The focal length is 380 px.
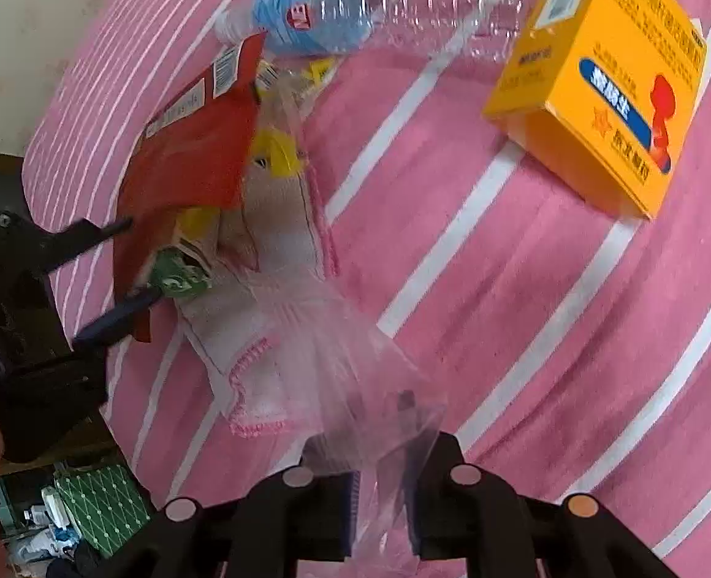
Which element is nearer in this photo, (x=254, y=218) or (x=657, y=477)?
(x=657, y=477)

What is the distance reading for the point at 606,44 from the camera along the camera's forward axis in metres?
0.090

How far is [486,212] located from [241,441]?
0.682 feet

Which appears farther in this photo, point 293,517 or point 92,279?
point 92,279

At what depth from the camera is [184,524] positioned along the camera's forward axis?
6.1 cm

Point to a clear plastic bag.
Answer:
(354,374)

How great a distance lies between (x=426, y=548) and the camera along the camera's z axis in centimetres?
6.5

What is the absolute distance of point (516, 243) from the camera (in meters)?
0.167

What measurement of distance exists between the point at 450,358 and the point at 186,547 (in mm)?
149

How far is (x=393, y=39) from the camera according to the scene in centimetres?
20.1

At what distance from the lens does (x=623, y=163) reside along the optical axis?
0.347 feet

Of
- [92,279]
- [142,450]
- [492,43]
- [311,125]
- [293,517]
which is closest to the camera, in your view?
[293,517]

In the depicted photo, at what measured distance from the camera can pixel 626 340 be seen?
14.0 centimetres

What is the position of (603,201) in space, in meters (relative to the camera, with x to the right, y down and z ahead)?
(0.107, -0.040, 0.137)

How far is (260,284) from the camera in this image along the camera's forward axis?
0.704 ft

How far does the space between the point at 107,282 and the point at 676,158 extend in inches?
18.45

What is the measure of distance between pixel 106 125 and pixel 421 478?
1.821 ft

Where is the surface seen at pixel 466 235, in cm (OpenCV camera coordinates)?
(5.4, -2.7, 17.9)
